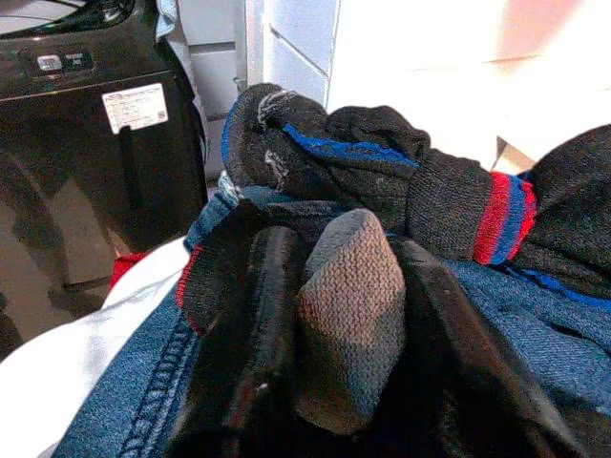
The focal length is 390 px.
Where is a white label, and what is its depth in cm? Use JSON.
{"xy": [138, 107], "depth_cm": 45.3}
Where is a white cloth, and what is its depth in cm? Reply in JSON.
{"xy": [48, 377], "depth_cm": 17.9}
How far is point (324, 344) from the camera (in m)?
0.069
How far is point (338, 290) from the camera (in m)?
0.070
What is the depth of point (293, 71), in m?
0.343
